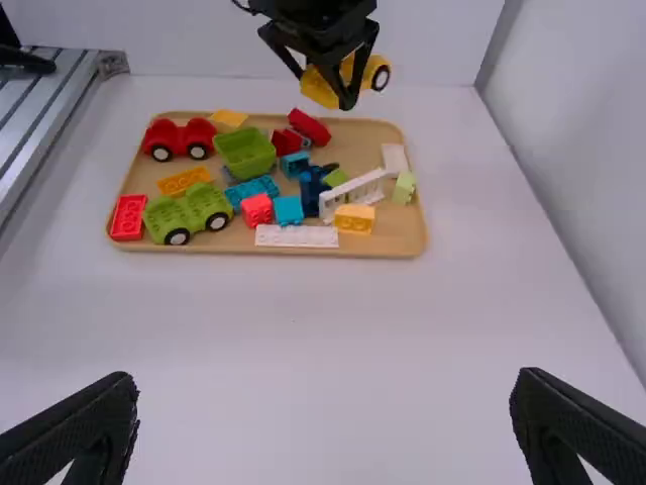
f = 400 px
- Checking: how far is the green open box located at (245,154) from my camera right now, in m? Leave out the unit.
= 0.527
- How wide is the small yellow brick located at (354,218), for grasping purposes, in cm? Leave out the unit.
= 4.8
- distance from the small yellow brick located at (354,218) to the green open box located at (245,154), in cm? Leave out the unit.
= 17.7
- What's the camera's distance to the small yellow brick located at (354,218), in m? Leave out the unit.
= 0.470
